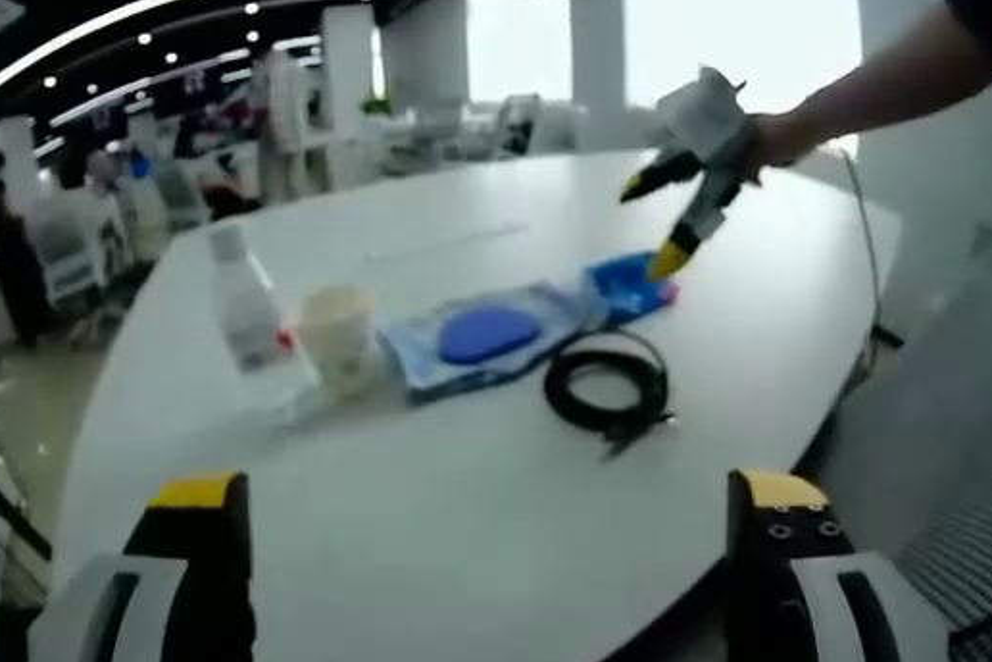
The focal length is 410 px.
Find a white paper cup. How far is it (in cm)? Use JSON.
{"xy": [337, 314], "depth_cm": 32.3}
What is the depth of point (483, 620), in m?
0.178
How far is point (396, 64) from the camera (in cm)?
541.7
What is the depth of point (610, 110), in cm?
277.5
